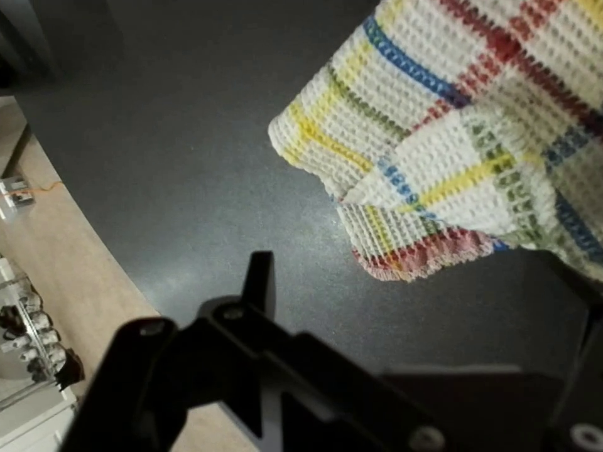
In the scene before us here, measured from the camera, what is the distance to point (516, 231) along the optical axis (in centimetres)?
16.9

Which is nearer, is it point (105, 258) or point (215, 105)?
point (215, 105)

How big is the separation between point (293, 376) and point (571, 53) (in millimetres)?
147

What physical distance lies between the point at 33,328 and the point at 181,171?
375.2cm

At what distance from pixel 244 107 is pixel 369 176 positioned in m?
0.120

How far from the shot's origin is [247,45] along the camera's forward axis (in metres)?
0.271

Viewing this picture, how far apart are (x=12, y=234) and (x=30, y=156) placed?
3.477 feet

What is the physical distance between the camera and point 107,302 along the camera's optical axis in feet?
8.660

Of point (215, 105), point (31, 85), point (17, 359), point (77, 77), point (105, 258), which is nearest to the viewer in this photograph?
point (215, 105)

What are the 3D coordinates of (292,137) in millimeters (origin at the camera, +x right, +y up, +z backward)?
(-5, 45, -234)

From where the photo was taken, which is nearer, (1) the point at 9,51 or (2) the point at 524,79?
(2) the point at 524,79

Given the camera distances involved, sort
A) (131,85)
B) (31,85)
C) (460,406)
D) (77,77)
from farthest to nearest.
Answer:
(31,85)
(77,77)
(131,85)
(460,406)

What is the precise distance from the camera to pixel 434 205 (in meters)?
0.190

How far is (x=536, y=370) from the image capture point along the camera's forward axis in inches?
8.55

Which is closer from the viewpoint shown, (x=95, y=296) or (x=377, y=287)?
(x=377, y=287)

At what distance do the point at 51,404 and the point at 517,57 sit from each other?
13.924 feet

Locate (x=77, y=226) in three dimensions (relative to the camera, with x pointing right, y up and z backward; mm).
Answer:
(-1218, -5, -2554)

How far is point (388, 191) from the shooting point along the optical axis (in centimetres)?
20.5

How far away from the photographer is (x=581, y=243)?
0.173m

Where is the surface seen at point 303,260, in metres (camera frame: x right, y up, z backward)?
(0.001, -0.023, -0.304)

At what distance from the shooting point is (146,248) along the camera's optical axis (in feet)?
1.488

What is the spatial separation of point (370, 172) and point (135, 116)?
0.250m

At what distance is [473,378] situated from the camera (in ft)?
0.308
